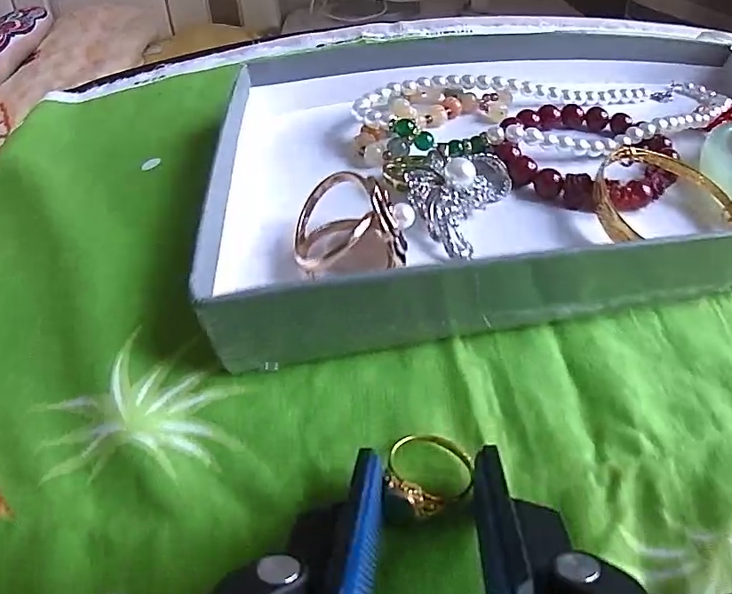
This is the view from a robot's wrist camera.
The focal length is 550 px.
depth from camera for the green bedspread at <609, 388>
approximately 0.140 m

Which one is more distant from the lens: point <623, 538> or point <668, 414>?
point <668, 414>

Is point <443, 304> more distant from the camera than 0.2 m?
no

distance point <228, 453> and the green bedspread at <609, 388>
approximately 0.106 m

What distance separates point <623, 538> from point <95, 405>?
approximately 0.154 m

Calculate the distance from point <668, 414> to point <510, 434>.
approximately 0.046 m

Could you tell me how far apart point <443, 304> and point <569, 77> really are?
approximately 0.192 m

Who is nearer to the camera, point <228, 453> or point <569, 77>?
point <228, 453>

